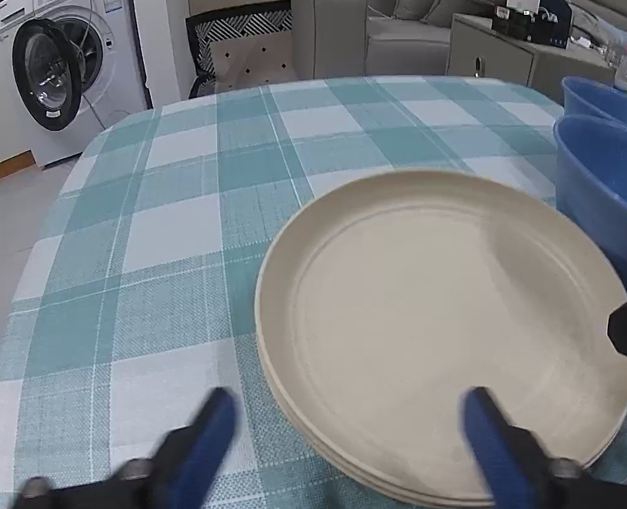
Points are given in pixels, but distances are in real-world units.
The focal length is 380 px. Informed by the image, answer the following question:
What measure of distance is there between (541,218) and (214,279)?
0.697 ft

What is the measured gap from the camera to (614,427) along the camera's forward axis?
10.9cm

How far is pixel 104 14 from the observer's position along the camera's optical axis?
105.8cm

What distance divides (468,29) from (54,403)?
3.895 ft

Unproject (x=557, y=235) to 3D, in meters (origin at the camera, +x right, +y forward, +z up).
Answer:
(0.151, 0.202, 0.016)

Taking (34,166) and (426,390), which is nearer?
(426,390)

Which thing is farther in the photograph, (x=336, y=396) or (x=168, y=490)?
(x=336, y=396)

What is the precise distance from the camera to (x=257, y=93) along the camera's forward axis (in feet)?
1.574

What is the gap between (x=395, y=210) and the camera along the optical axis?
240 mm

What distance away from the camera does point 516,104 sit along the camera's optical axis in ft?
1.528

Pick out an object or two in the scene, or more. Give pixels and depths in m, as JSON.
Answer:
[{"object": "cream plates", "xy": [445, 325], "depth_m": 0.192}, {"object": "checked table", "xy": [205, 227], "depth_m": 0.275}]

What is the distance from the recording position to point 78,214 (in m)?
0.307

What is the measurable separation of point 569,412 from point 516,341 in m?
0.051

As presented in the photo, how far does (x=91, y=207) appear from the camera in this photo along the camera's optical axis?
0.313m

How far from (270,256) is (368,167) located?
170mm

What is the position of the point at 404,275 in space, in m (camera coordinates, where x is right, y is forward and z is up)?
(0.053, 0.215, -0.012)

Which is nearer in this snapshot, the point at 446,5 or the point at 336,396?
the point at 336,396

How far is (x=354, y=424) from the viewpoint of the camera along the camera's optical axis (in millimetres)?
153
